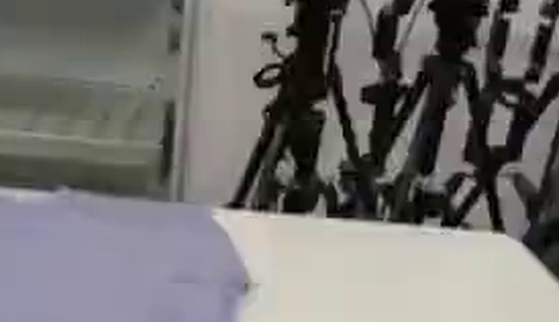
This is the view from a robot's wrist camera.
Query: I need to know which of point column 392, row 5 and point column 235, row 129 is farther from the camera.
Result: point column 235, row 129
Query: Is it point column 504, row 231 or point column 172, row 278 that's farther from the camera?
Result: point column 504, row 231
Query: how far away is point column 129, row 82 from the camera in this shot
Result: 1.48 m
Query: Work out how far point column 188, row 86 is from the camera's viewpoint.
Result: 1.48 m
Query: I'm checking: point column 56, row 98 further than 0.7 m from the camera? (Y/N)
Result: Y
